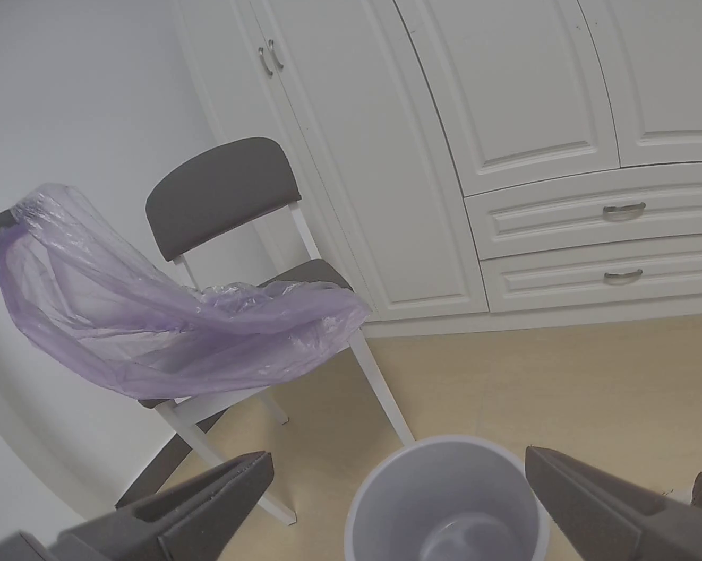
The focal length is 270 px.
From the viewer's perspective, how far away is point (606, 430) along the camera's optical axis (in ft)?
1.157

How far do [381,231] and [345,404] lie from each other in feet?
1.803

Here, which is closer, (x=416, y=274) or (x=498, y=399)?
(x=498, y=399)

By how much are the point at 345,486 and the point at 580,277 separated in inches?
31.82

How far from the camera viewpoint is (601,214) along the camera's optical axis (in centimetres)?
49.5

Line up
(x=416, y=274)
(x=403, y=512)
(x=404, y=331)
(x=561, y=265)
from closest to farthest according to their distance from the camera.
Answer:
(x=403, y=512)
(x=561, y=265)
(x=416, y=274)
(x=404, y=331)

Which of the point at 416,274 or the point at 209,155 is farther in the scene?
the point at 416,274

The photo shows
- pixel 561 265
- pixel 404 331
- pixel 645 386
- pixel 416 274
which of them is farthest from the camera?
pixel 404 331

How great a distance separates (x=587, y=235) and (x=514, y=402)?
45.8 cm

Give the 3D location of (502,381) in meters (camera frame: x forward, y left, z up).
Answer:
(0.618, -0.394, -0.261)

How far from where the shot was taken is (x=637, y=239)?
462 mm

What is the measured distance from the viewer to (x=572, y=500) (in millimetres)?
45

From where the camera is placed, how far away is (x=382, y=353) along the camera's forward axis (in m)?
0.985

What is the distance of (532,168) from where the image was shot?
0.552 m

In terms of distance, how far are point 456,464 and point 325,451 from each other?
458mm

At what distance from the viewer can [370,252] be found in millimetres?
902

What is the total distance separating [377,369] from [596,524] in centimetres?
41.8

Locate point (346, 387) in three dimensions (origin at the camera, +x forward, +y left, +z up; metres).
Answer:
(0.881, 0.021, -0.356)

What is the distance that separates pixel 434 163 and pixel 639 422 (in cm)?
77.2

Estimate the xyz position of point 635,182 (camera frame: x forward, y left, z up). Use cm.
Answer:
(41.8, -63.6, 25.7)

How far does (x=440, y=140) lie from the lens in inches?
25.21

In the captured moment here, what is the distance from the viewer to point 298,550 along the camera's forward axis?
417 mm

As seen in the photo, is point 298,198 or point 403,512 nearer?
point 403,512
